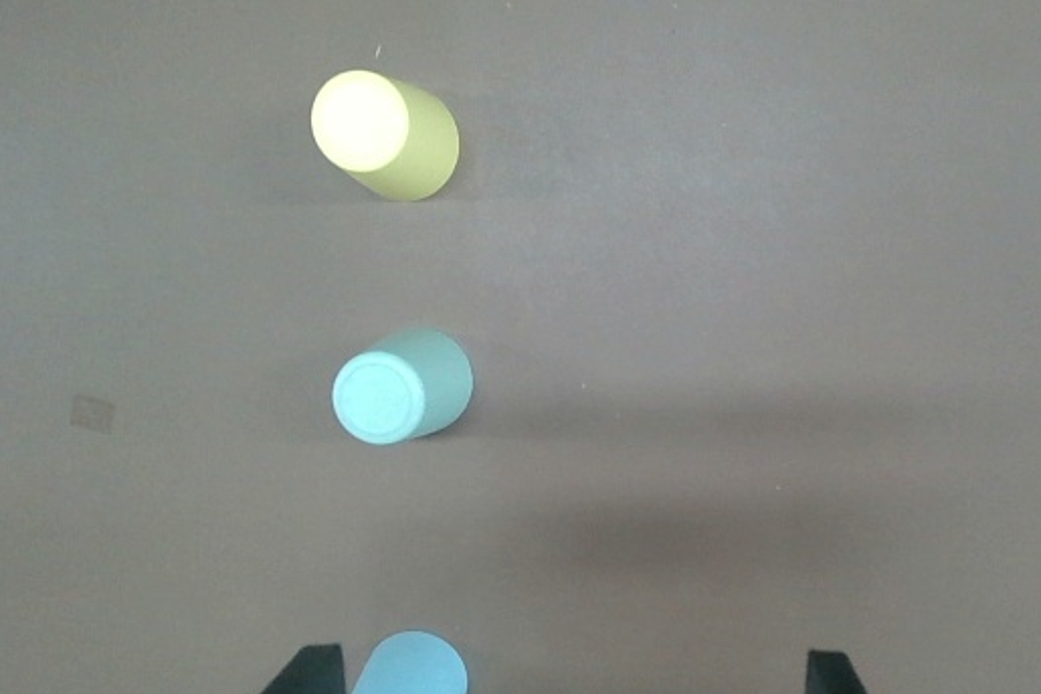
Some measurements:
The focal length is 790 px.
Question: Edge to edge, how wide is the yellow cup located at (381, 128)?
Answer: About 6.6 centimetres across.

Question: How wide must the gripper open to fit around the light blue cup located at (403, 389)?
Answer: 6.3 centimetres, roughly.

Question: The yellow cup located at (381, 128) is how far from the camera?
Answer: Around 44.1 centimetres.

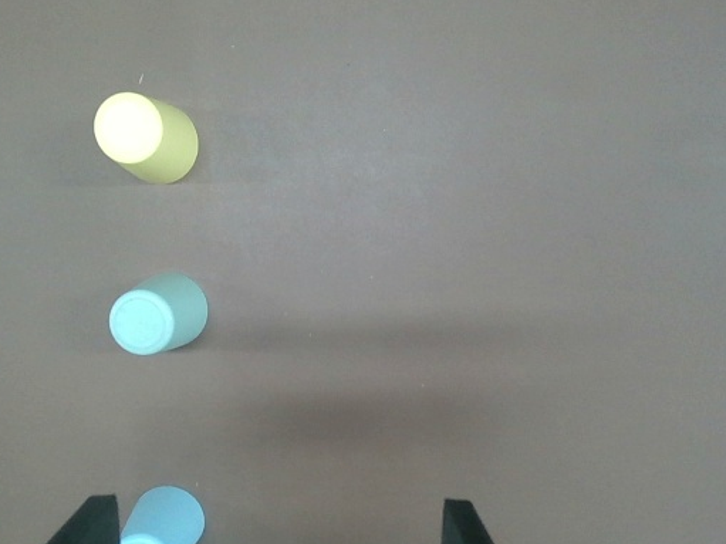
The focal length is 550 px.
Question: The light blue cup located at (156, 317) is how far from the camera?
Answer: Around 46.1 centimetres.

